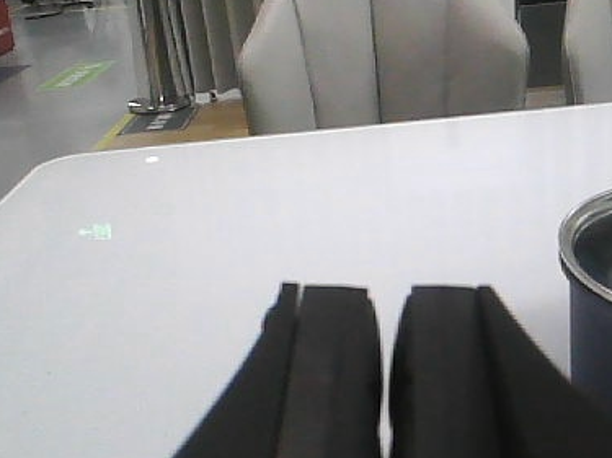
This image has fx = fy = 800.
Pixel (314, 396) sits 3.5 inches from the camera.
Taking depth into account, pixel (307, 279) and pixel (273, 176) are 9.3 inches apart.
For pixel (443, 294) versus pixel (260, 271), the deeper object is pixel (260, 271).
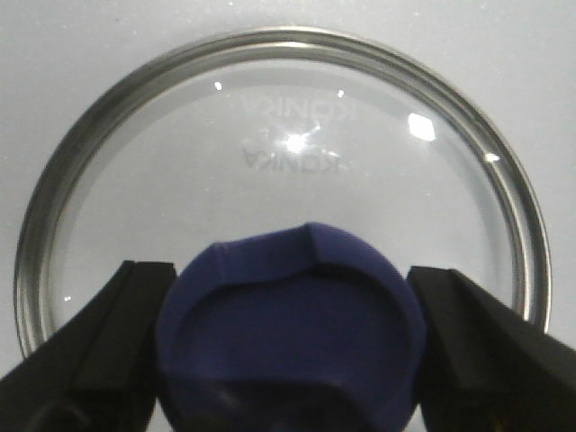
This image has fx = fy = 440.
Pixel (77, 407) sits 2.8 inches from the camera.
Taking depth into account, pixel (274, 126) and pixel (37, 245) are 3.5 inches apart.
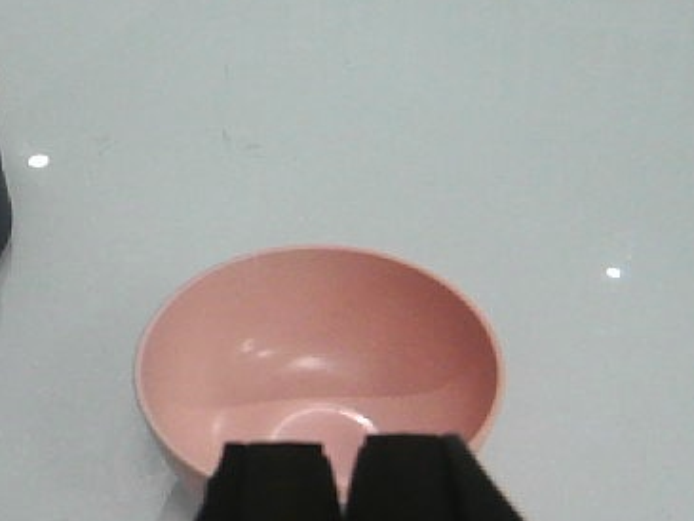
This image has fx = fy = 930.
Pixel (508, 385) sits 16.4 inches from the camera.
Taking depth into account, pixel (409, 440) and pixel (626, 145) are 20.3 inches apart.
